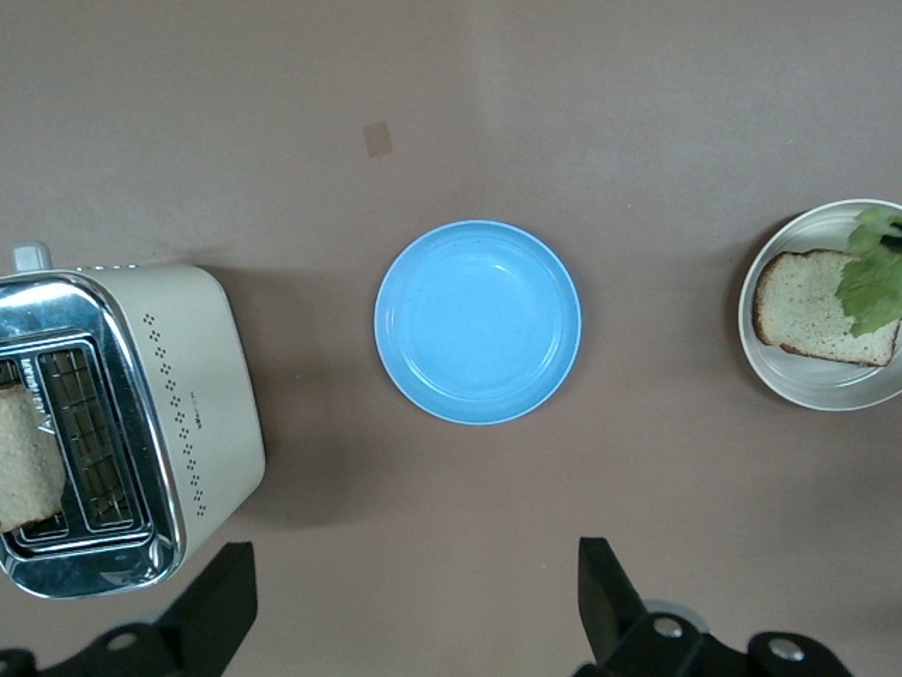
If I flick the toaster sideways toward whichever left-or-right border of the image is closest, does it go left or right?
Answer:
left
In the camera image, with column numbers increasing leftward, does the toaster have a larger or smaller column number than the gripper?
Answer:
larger
